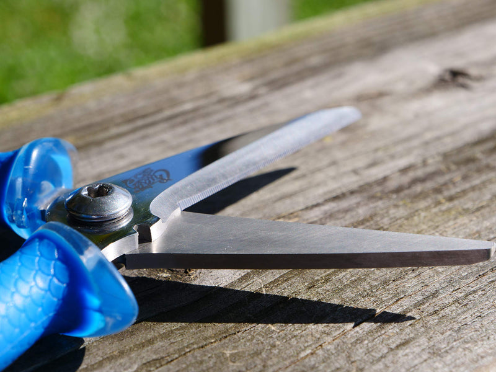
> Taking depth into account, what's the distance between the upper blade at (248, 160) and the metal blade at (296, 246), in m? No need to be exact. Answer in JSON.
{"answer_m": 0.03}
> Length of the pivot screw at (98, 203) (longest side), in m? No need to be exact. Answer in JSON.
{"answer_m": 0.01}
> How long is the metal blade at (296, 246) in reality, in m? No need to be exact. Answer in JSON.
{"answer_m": 0.06}
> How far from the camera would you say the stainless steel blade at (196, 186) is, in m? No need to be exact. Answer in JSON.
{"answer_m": 0.16}
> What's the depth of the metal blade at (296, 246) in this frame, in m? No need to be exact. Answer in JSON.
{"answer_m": 0.14}
